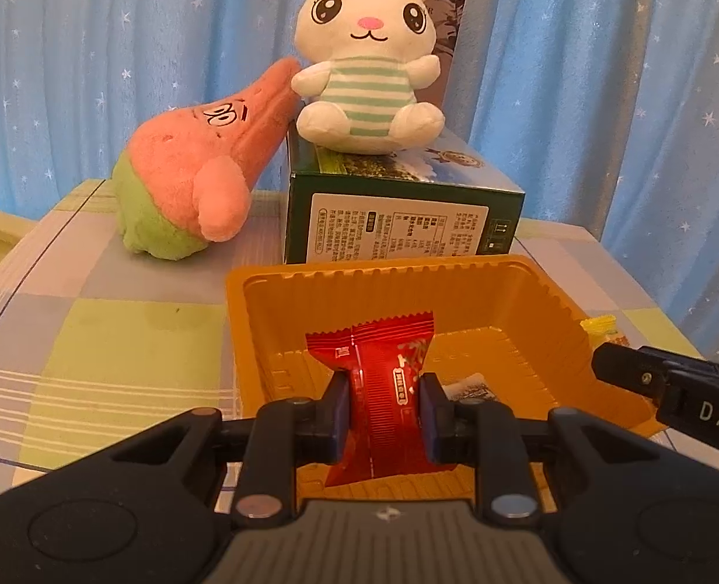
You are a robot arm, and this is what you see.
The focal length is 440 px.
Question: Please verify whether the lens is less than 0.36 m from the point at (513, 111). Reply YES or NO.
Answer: NO.

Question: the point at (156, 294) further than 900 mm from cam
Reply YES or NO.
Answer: NO.

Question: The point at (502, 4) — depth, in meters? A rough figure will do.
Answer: About 0.50 m.

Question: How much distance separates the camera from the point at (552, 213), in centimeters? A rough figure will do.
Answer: About 71 cm.

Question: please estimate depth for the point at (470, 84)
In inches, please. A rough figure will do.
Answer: About 22 in.

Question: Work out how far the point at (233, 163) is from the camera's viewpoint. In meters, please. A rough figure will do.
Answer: About 0.39 m.

